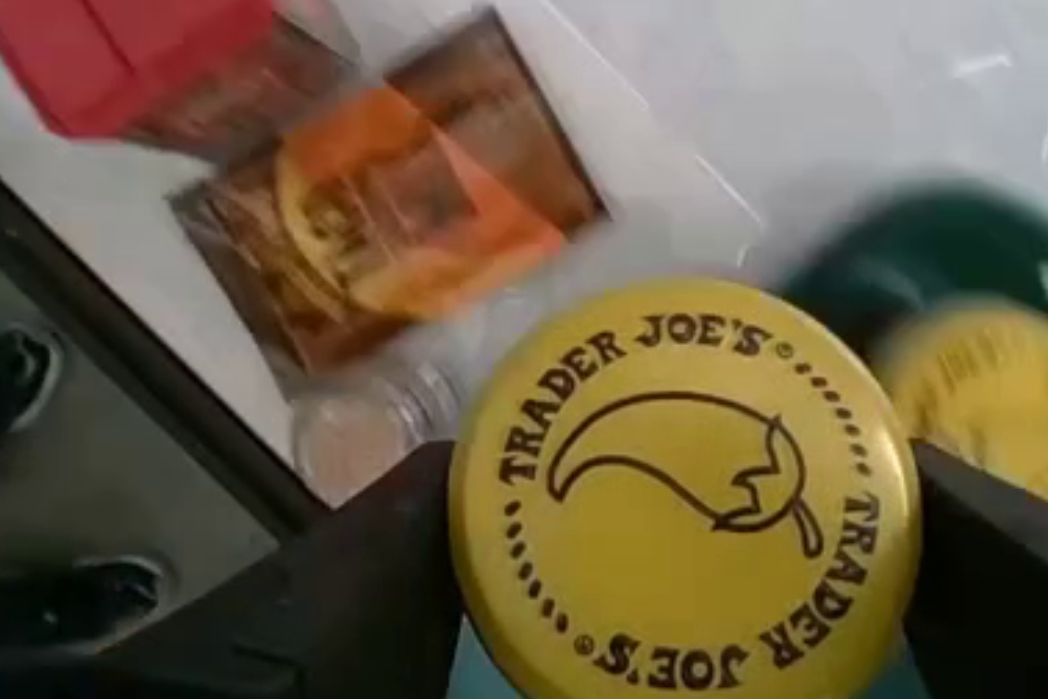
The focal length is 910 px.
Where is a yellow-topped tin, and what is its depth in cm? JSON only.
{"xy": [688, 511], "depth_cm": 9.2}
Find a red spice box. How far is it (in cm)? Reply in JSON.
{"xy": [167, 31], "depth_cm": 21.9}
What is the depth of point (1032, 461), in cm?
19.3
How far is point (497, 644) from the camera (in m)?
0.089
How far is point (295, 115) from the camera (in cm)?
29.2
